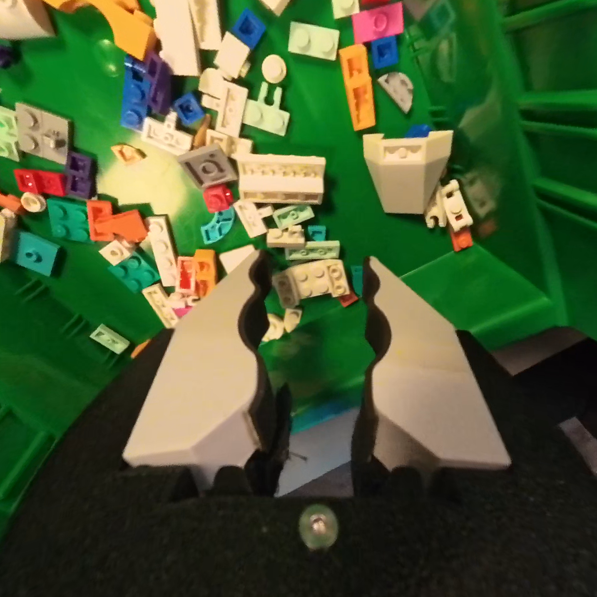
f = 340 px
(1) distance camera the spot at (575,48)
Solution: That's 0.061m.
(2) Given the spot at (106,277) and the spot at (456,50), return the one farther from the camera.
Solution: The spot at (106,277), by depth.
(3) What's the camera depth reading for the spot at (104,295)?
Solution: Its depth is about 0.164m.
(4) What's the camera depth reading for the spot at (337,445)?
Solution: It's roughly 0.234m from the lens.
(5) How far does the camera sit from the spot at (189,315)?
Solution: Maybe 0.100m.
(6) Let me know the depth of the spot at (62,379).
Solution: I'd estimate 0.151m.
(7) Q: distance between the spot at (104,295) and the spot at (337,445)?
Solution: Around 0.173m, point to point.
